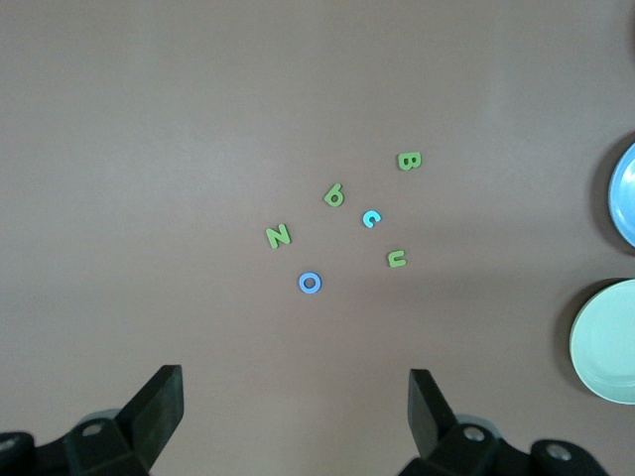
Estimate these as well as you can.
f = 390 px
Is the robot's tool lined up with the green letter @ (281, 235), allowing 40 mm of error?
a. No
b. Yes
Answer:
a
